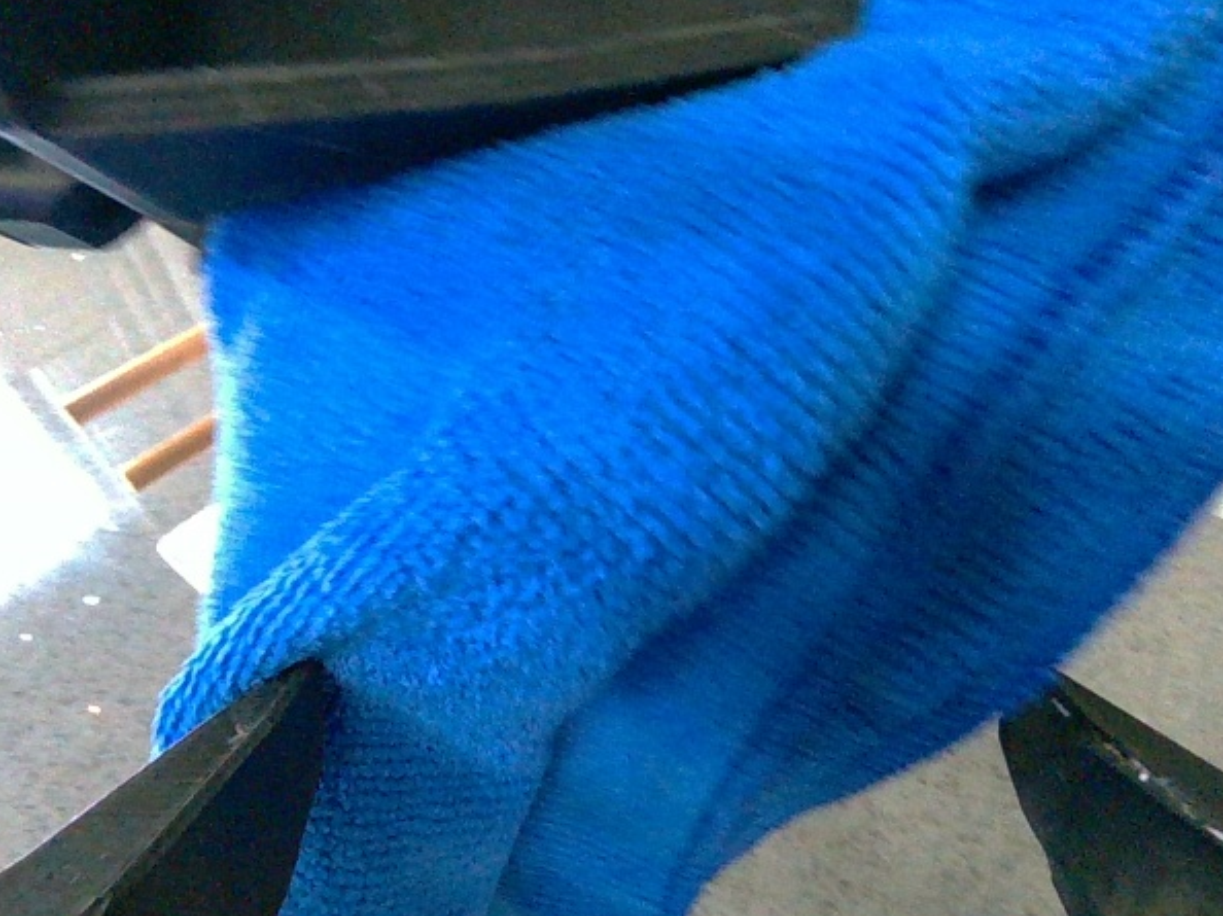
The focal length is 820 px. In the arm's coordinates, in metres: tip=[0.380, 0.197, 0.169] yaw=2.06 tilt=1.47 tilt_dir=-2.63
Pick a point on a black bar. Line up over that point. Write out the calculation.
Black bar: at (392, 64)
Spot straight below the gripper: (643, 679)
Error right in the picture ≈ -0.012 m
Error up in the picture ≈ 0.014 m
Picture right, in the arm's axes = (cos(yaw), sin(yaw)) = (cos(2.06), sin(2.06)) = (-0.470, 0.883)
Picture up, in the arm's axes = (-sin(yaw), cos(yaw)) = (-0.883, -0.470)
Move = error right × picture right + error up × picture up = -0.012 × (-0.470, 0.883) + 0.014 × (-0.883, -0.470) = (-0.007, -0.017) m
Target = tip + move = (0.380, 0.197) + (-0.007, -0.017) = (0.373, 0.180) m
Length of the move = √((-0.007)² + (-0.017)²) = 0.018 m
Lined up to begin with (within 0.02 m)? 0.018 < 0.02, so yes
